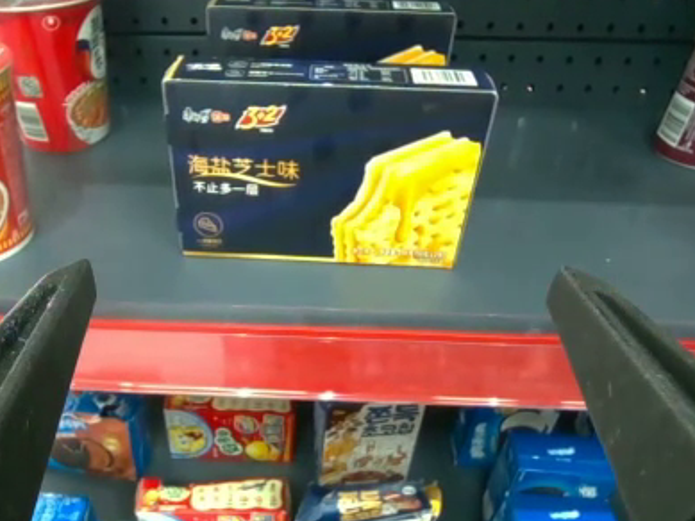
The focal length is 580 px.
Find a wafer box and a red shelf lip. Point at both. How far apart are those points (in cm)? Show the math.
Wafer box: at (329, 150), depth ~ 27.1 cm
Red shelf lip: at (150, 355), depth ~ 28.1 cm
Offset in the image plane ~ 12.9 cm
Depth offset = 28.1 - 27.1 = 1.0 cm
Distance = sqrt(offset in the image plane**2 + depth offset**2) = sqrt(12.9**2 + 1.0**2) = 12.9 cm
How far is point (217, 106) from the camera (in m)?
0.263
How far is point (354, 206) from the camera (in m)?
0.286
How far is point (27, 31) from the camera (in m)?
0.359
